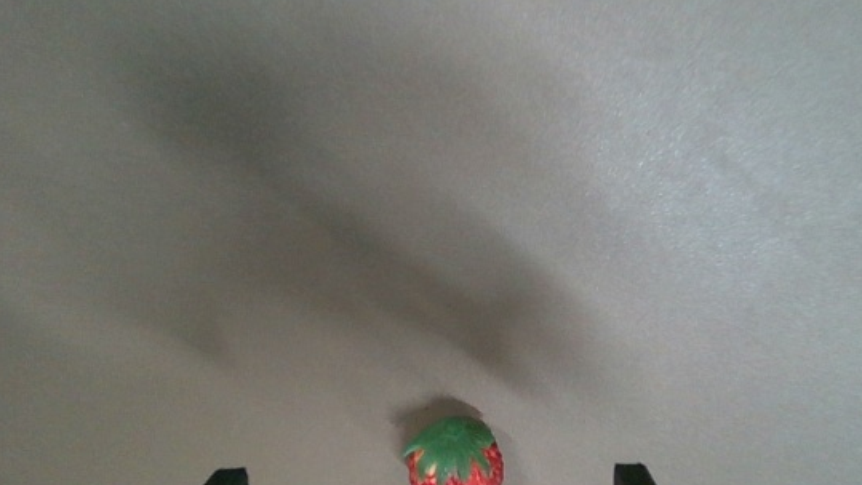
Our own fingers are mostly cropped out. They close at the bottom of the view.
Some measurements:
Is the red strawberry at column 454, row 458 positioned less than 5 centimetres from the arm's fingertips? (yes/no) yes
